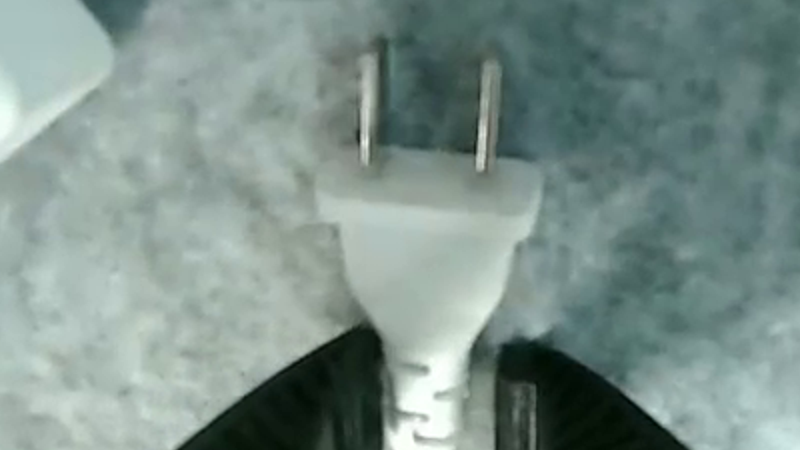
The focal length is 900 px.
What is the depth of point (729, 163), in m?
0.098
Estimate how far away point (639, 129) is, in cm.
9.8
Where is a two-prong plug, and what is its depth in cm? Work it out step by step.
Position in the image: (433, 223)
Edges: (321, 212), (507, 279)
Apparent size = √((507 - 321)² + (279 - 212)²) = 198 px
True size ≈ 2.3 cm
Distance = focal length · true size / apparent size = 900 · 2.3 / 198 = 10.5 cm
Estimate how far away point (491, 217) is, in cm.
10.0
